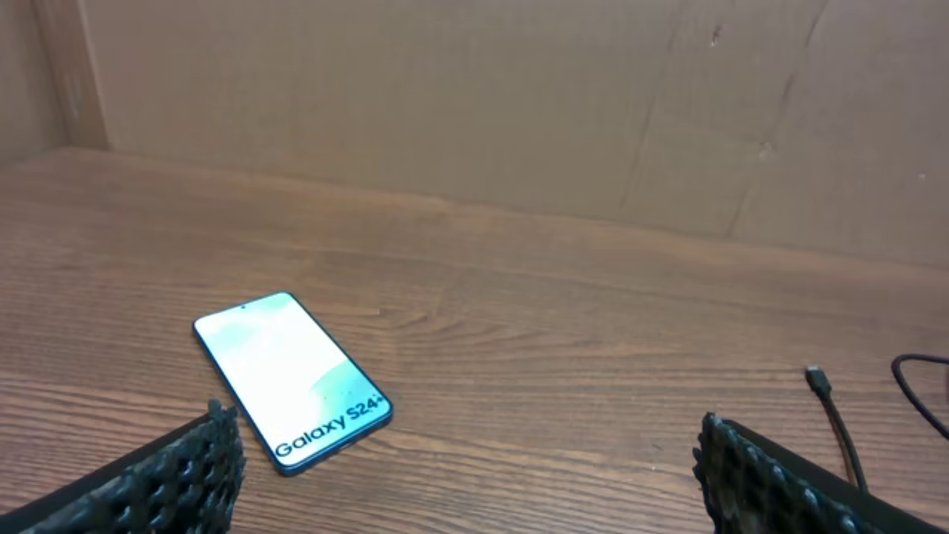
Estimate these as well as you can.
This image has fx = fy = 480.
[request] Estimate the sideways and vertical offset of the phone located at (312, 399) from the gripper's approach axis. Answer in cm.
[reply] 10.2 cm left and 13.5 cm down
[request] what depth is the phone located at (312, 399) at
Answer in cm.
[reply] ~30.2 cm
